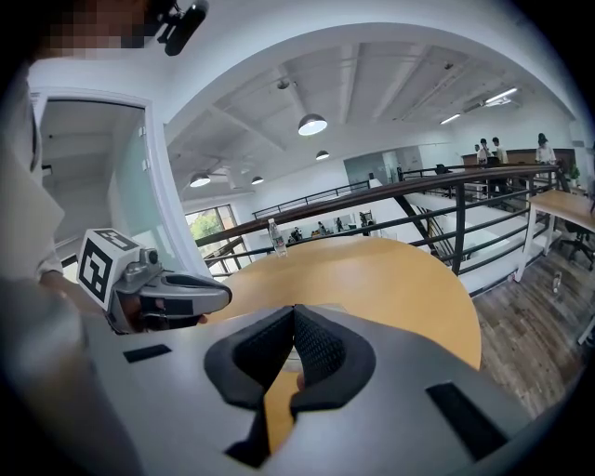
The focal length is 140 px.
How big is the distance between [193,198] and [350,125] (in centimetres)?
654.6

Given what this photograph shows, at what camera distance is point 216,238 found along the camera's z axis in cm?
109.3

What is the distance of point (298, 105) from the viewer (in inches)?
120.69

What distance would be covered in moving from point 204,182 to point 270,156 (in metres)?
3.85

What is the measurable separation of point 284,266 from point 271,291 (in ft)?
0.62

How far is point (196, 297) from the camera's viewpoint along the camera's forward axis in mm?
128

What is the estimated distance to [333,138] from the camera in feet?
16.96

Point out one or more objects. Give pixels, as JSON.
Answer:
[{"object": "dark railing", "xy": [445, 180]}]

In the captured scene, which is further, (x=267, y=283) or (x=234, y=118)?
(x=234, y=118)

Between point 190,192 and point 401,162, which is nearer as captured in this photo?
point 190,192

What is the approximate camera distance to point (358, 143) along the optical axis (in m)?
5.08

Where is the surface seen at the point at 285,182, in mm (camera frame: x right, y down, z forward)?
(-532, -2421, 6347)

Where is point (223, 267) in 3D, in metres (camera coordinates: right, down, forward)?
(-3.037, 1.366, 5.329)

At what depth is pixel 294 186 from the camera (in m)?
6.33

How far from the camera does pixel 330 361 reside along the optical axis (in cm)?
6.3

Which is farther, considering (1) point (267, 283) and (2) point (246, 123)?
(2) point (246, 123)

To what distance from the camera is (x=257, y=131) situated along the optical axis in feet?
11.67

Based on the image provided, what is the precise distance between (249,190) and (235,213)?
132.7 cm
